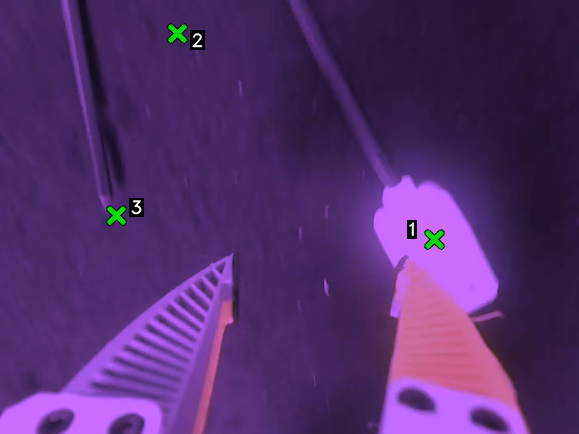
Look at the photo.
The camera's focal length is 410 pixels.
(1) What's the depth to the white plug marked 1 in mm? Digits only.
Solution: 173
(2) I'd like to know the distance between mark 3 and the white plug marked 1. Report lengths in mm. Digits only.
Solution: 134
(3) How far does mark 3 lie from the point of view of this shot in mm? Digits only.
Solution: 172
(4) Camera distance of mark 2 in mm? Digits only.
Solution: 152
